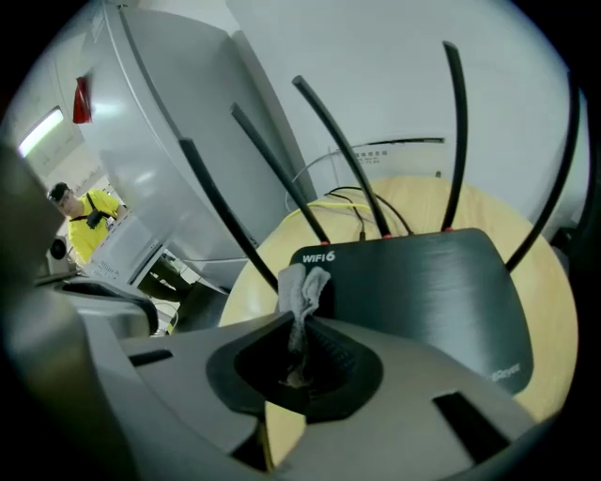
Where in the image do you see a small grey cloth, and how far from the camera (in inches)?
[302, 286], 5 in
